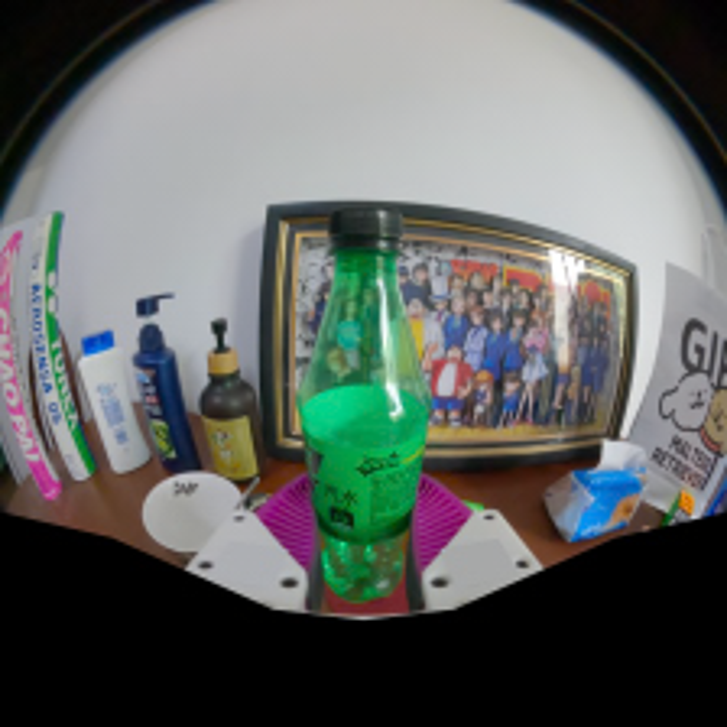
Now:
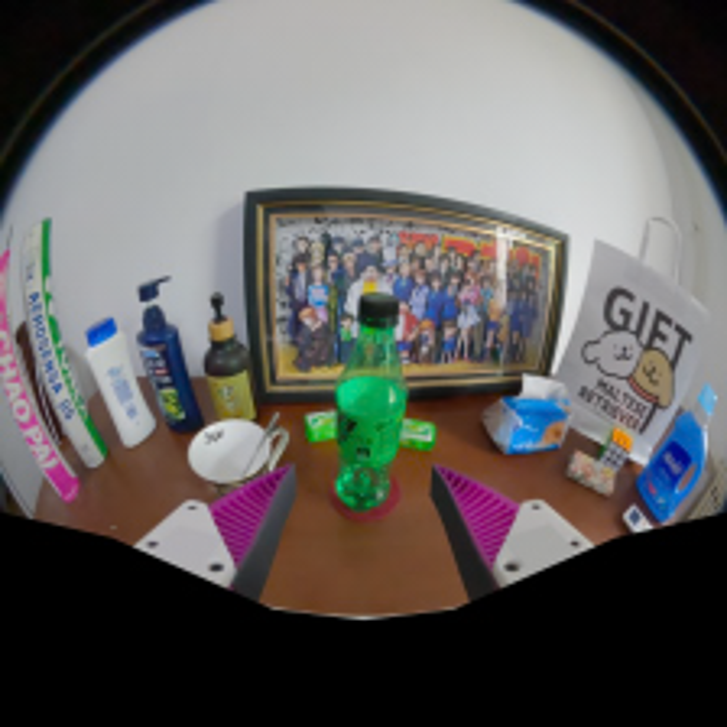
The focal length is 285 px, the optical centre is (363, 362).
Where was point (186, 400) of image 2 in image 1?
[180, 439]
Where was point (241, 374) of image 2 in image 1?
[241, 420]
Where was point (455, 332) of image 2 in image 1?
[519, 388]
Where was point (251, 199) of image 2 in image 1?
[274, 214]
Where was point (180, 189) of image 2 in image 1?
[205, 206]
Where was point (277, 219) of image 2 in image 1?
[304, 239]
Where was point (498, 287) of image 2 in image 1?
[569, 330]
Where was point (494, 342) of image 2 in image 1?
[563, 400]
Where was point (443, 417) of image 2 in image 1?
[495, 495]
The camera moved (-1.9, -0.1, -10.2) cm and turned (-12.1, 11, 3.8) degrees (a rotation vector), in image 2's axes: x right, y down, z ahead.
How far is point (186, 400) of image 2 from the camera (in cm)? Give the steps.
Match in image 1: (180, 439)
Lens distortion: too large to triangulate
Estimated depth ≈ 37.2 cm
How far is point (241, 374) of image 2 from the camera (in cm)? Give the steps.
Match in image 1: (241, 420)
Lens distortion: too large to triangulate
Estimated depth ≈ 37.6 cm
